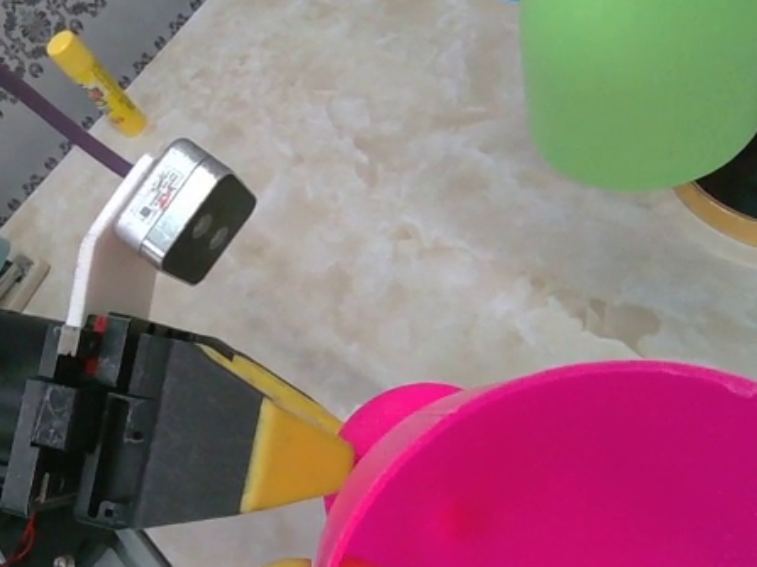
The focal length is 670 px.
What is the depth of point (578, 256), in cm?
39.2
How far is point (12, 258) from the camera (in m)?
0.613
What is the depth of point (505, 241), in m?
0.416
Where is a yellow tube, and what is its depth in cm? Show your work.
Location: (73, 56)
Edge pixels: (54, 36), (141, 133)
Span in pixels = √((141 - 54)² + (133 - 36)²) = 130 px
Actual span ≈ 10.8 cm
Depth = focal length × actual span / span in pixels = 670 × 10.8 / 130 = 55.7 cm
